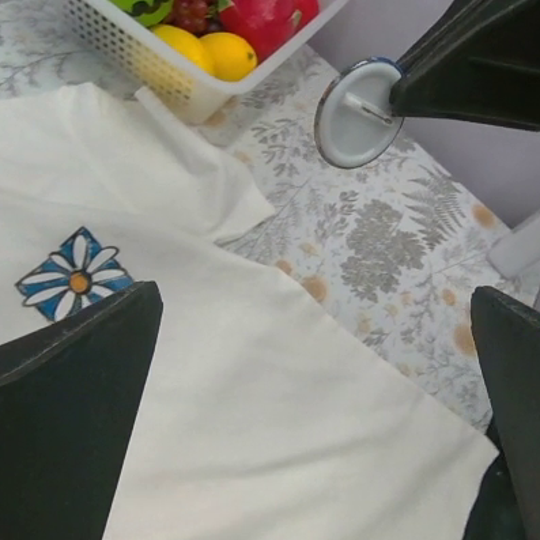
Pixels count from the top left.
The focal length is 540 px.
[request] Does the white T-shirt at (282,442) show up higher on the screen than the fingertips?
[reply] no
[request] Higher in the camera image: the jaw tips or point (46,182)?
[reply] point (46,182)
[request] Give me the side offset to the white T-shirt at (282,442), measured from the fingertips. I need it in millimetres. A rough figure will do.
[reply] left by 31 mm
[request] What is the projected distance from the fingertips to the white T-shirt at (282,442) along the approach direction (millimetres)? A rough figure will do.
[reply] approximately 74 mm
